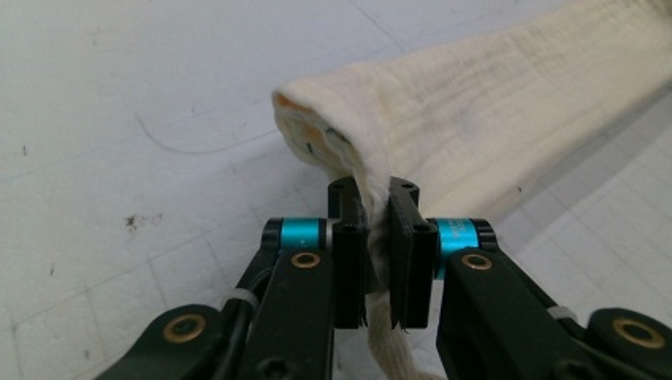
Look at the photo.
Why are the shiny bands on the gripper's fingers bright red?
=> They aren't red; they're blue.
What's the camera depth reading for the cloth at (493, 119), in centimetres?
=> around 16.4 cm
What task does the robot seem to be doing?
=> It seems to be gripping a piece of fabric to move or fold it.
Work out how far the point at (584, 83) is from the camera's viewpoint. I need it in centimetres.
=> around 19.0 cm
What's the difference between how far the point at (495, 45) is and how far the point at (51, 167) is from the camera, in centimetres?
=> around 5.2 cm
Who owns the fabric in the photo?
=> Can't tell from the photo.
